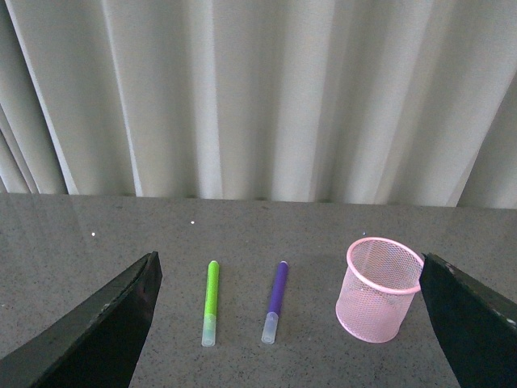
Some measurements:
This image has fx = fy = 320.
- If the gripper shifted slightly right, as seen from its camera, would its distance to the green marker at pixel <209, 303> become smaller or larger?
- larger
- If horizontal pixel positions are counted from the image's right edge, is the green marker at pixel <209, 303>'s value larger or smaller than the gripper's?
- larger
